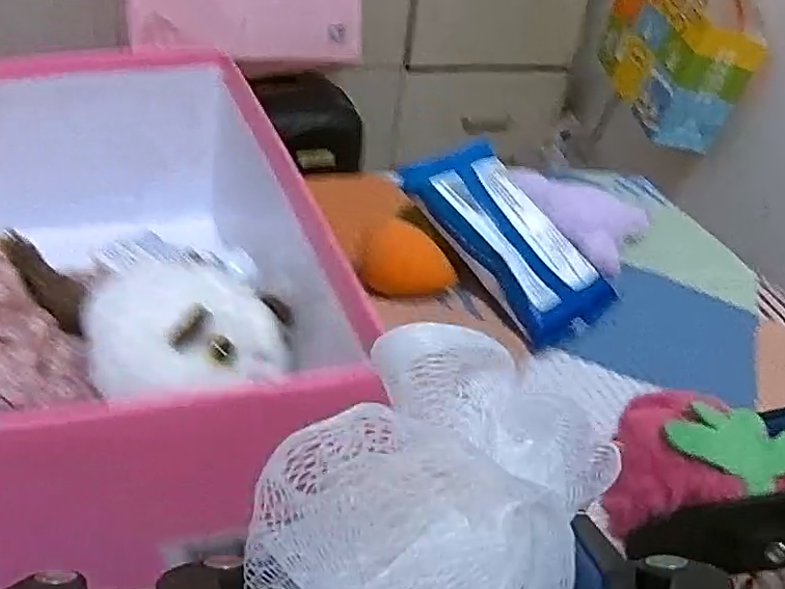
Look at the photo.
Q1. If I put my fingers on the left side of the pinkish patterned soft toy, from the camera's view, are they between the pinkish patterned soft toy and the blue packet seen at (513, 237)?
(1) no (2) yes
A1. 1

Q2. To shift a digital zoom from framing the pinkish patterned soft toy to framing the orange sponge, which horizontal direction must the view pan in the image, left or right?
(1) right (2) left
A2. 1

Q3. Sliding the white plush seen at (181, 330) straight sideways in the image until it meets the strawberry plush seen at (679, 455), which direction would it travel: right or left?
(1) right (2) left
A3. 1

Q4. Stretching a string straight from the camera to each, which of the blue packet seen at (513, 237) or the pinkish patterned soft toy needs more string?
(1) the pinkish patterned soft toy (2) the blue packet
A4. 2

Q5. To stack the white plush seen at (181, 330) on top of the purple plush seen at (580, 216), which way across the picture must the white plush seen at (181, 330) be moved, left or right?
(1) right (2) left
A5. 1

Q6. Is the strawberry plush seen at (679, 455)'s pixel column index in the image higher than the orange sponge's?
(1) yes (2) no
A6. 1

